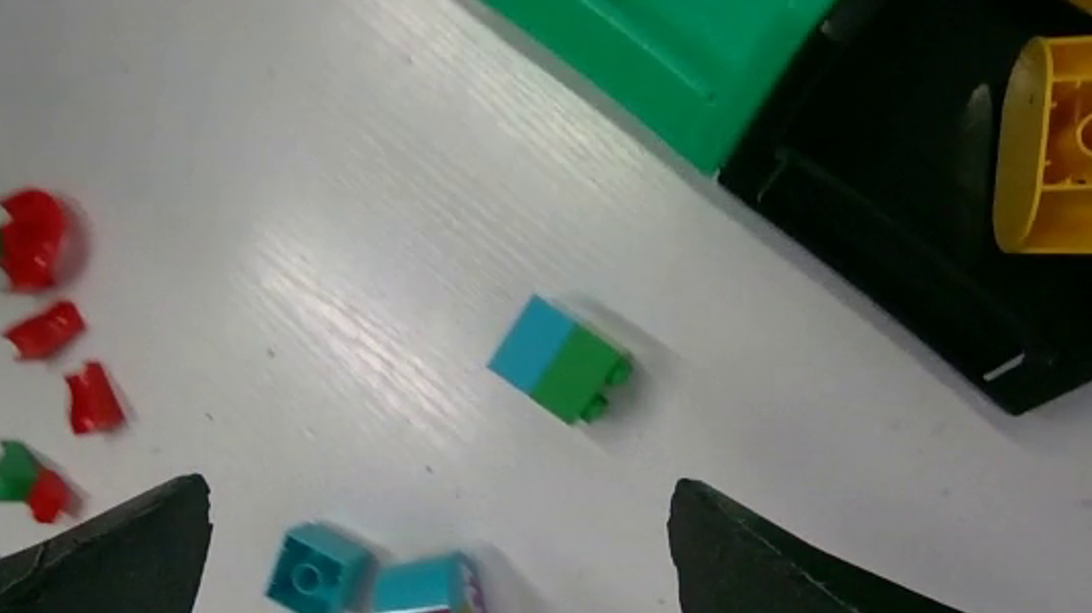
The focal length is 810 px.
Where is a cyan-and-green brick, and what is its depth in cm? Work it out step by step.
Position in the image: (551, 358)
Edge pixels: (510, 332), (606, 393)
Size in the image = sqrt((606 - 510)^2 + (393 - 332)^2) = 114 px
Real size: about 4.1 cm
Distance = focal length * real size / size in the image = 810 * 4.1 / 114 = 29.1 cm
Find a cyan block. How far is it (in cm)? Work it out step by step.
Position in the image: (317, 573)
Edge pixels: (295, 610), (336, 533)
Size in the image = sqrt((336 - 295)^2 + (610 - 533)^2) = 87 px
Real size: about 3.6 cm
Distance = focal length * real size / size in the image = 810 * 3.6 / 87 = 33.5 cm
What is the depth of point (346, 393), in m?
0.35
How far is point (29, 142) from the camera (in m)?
0.39
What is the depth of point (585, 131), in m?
0.31
